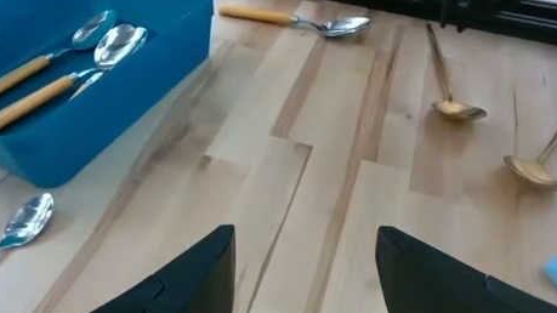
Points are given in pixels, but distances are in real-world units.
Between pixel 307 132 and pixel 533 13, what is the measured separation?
0.38 meters

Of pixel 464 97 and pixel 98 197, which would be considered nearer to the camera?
pixel 98 197

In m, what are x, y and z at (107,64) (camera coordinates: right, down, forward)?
(-0.177, -0.094, 0.406)

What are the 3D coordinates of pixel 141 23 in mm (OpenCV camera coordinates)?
(-164, -158, 470)

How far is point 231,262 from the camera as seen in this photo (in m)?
0.09

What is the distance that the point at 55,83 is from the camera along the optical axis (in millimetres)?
377

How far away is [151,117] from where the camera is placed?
1.228 feet

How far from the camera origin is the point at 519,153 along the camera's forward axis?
36.5 centimetres

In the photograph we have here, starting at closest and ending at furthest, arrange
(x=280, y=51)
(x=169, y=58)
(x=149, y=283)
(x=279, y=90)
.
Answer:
1. (x=149, y=283)
2. (x=169, y=58)
3. (x=279, y=90)
4. (x=280, y=51)

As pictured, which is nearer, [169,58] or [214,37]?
[169,58]

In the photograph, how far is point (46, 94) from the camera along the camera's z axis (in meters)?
0.37

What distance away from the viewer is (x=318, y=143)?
360mm

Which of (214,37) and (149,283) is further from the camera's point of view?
(214,37)

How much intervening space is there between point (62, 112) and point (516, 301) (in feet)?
0.97

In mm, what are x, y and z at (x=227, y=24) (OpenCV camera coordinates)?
(-64, -163, 494)

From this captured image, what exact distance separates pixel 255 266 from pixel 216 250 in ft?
0.65

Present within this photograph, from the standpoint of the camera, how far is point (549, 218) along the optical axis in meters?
0.32

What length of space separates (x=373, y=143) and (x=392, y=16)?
24.4 cm

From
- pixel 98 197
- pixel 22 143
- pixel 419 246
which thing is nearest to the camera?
pixel 419 246

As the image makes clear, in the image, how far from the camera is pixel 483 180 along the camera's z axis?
34.0 centimetres

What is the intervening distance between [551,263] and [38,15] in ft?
1.75

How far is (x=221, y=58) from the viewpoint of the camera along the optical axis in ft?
1.46

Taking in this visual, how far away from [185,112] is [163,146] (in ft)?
0.16
